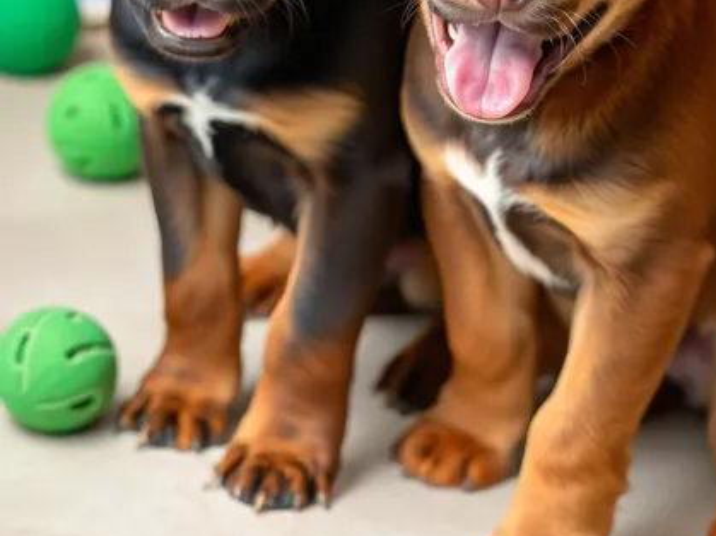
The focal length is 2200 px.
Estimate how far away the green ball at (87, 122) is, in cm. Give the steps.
Opposite edges: (93, 62), (93, 182)
Actual size ≈ 19.3 cm
Apparent size = 182 - 62 = 120 px
Depth = focal length · actual size / apparent size = 2200 · 19.3 / 120 = 353.8 cm
